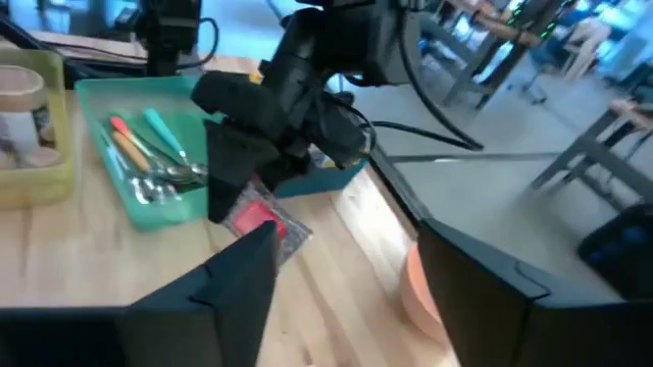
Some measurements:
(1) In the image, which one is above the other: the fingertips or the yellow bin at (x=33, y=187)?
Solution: The yellow bin at (x=33, y=187) appears above the fingertips in the image.
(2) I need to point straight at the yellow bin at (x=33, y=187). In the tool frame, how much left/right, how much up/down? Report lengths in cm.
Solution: You'd move 33.6 centimetres left and 8.0 centimetres down.
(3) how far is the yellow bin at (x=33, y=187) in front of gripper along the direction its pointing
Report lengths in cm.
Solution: 24.7 centimetres.
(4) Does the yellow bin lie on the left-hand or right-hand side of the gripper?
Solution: Going by the photo, left.
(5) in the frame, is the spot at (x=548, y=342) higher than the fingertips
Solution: No.
